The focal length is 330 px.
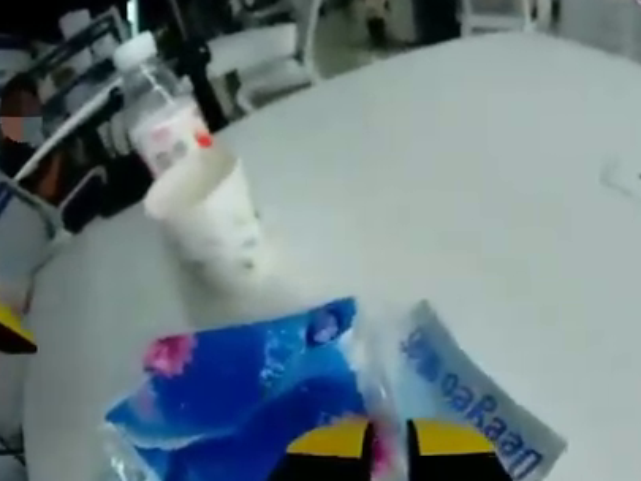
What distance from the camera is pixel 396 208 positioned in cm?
24.0

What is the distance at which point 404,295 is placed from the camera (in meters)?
0.18

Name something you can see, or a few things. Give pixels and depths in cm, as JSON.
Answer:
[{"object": "pack", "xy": [252, 405], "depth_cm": 14.2}, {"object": "cup", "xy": [212, 223], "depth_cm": 17.7}]

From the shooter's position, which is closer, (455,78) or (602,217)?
(602,217)

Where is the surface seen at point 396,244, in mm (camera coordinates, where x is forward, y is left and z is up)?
(214, -49, -2)

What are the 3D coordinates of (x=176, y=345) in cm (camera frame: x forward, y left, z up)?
(17.1, 8.3, -5.6)

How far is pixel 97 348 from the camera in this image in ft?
0.75

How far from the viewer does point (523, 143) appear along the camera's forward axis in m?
0.26

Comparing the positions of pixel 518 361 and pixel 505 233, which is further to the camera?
pixel 505 233

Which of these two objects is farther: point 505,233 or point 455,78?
point 455,78

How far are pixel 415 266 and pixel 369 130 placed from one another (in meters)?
0.20

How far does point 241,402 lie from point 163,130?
0.18 meters

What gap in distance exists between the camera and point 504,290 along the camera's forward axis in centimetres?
16.6

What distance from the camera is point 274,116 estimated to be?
460 mm

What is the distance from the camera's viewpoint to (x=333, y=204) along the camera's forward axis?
264mm

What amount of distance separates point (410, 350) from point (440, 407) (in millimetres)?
32

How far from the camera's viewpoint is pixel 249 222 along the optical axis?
197mm

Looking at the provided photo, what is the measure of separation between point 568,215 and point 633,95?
376mm
